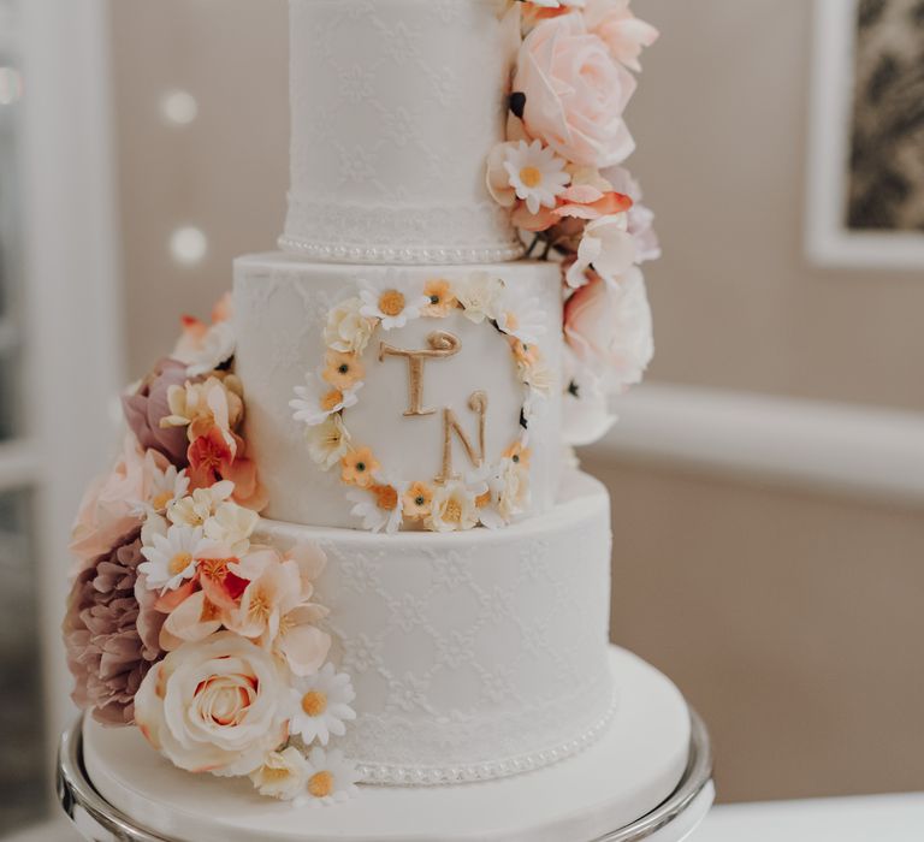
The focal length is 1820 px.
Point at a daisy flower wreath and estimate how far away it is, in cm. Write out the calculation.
Position in the image: (345, 387)
Endpoints: (418, 282), (425, 527)
Size in pixels = sqrt((425 - 418)**2 + (527 - 282)**2) = 245 px
Actual size ~ 14.8 cm
Distance = focal length * actual size / size in pixels = 1820 * 14.8 / 245 = 109.9 cm
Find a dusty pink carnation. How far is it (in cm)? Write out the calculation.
Position in the image: (111, 633)
Endpoints: (106, 724), (128, 534)
Size in pixels = sqrt((128 - 106)**2 + (724 - 534)**2) = 191 px
Actual size ~ 11.8 cm
Distance = focal length * actual size / size in pixels = 1820 * 11.8 / 191 = 112.4 cm
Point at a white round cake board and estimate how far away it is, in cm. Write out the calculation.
Position in the image: (425, 811)
Endpoints: (102, 796), (709, 792)
Size in pixels = sqrt((709 - 102)**2 + (796 - 792)**2) = 607 px
Actual size ~ 36.3 cm
Distance = focal length * actual size / size in pixels = 1820 * 36.3 / 607 = 108.8 cm
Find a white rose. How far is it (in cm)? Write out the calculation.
Position in the image: (214, 706)
Endpoints: (135, 711), (285, 700)
Size in pixels = sqrt((285 - 135)**2 + (711 - 700)**2) = 150 px
Actual size ~ 8.9 cm
Distance = focal length * actual size / size in pixels = 1820 * 8.9 / 150 = 108.0 cm
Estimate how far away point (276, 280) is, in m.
1.120
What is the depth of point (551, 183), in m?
1.134
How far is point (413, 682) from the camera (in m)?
1.106
